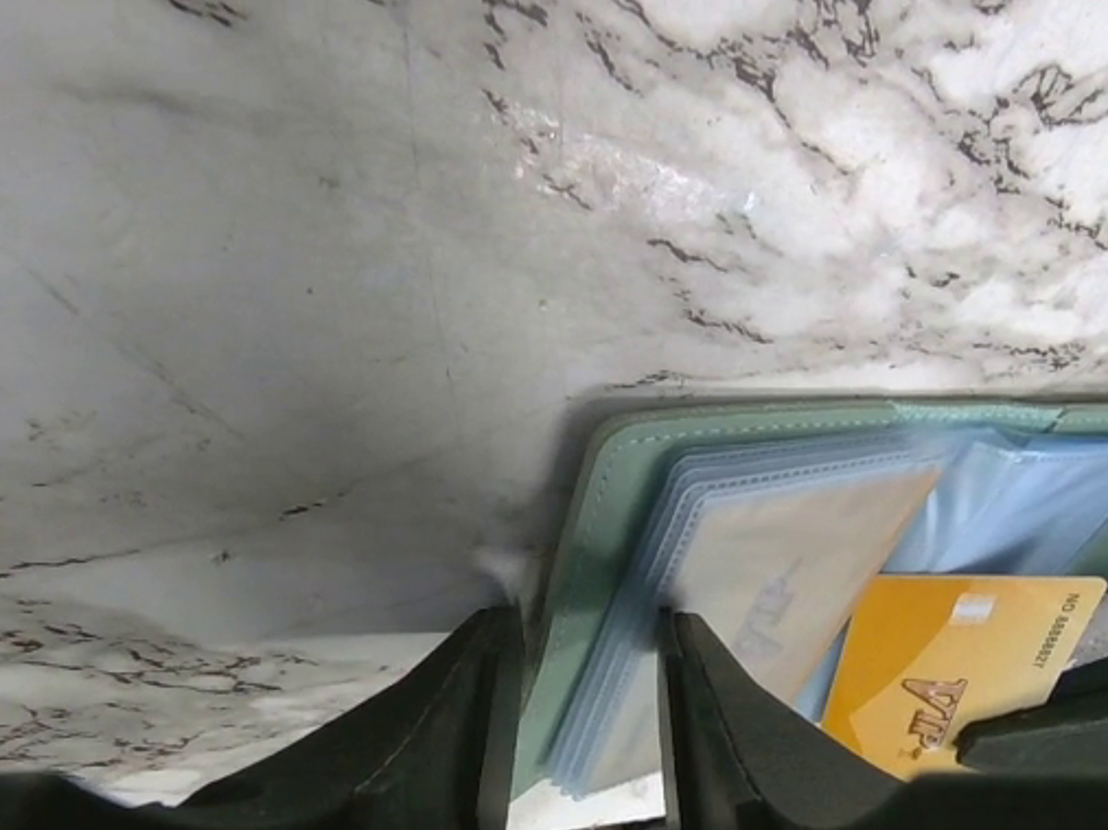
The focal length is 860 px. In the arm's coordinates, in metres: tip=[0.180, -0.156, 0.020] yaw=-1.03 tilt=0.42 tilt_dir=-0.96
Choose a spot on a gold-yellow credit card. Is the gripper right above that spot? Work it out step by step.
Gold-yellow credit card: pixel (955, 653)
Where the gripper would land: (583, 619)
Error right in the picture ≈ 0.087 m
Error up in the picture ≈ -0.048 m
Picture right, in the arm's axes = (cos(yaw), sin(yaw)) = (cos(-1.03), sin(-1.03)) = (0.515, -0.857)
Picture up, in the arm's axes = (-sin(yaw), cos(yaw)) = (0.857, 0.515)
Move = error right × picture right + error up × picture up = 0.087 × (0.515, -0.857) + (-0.048) × (0.857, 0.515) = (0.004, -0.099) m
New position = tip + move = (0.180, -0.156) + (0.004, -0.099) = (0.184, -0.255) m
Length of the move = √(0.004² + (-0.099)²) = 0.099 m
Lined up (within 0.02 m)? 0.099 ≥ 0.02, so no
